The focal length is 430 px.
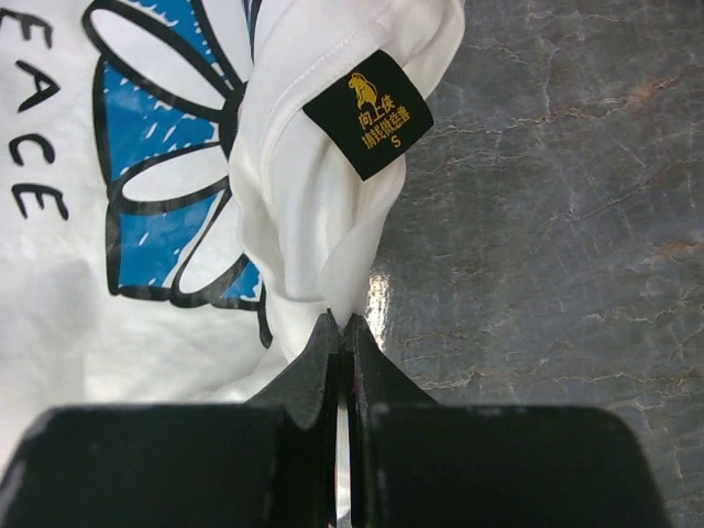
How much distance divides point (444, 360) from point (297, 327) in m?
0.149

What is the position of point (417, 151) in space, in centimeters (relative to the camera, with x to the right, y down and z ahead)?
(4.0, -6.8, 25.6)

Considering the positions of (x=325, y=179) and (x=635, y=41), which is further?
(x=635, y=41)

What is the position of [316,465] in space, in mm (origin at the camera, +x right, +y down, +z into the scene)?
(-4, 23, 50)

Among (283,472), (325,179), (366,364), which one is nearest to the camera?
(283,472)

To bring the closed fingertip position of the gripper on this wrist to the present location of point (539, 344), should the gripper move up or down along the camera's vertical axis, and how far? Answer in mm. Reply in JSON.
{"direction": "down", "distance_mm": 30}

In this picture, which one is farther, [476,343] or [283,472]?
[476,343]

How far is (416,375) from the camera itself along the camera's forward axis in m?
0.266

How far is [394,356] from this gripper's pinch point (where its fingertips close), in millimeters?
124

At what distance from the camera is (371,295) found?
26.0 centimetres

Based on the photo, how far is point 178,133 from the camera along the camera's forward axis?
0.762ft

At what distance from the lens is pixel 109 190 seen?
233 millimetres

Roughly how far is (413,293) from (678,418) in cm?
20.0

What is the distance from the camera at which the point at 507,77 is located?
0.256 m

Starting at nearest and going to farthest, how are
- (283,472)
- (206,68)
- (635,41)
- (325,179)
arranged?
(283,472)
(325,179)
(206,68)
(635,41)

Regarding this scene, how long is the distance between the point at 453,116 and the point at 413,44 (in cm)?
12.3

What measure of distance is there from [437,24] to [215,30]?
0.140 metres

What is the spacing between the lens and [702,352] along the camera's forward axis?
0.280m

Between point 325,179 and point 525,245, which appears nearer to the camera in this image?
point 325,179

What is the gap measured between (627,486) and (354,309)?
0.367ft

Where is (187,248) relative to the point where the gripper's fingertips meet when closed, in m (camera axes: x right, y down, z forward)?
(-0.089, -0.030, 0.090)

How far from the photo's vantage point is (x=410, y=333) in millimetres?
264

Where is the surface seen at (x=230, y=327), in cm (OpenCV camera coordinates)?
(-6.8, 3.5, 24.4)

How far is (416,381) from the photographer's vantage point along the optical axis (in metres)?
0.266

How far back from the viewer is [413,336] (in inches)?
10.39

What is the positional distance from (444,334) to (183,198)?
17.3 centimetres

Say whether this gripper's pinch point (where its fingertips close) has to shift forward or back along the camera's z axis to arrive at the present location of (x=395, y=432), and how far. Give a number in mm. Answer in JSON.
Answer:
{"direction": "back", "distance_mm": 113}
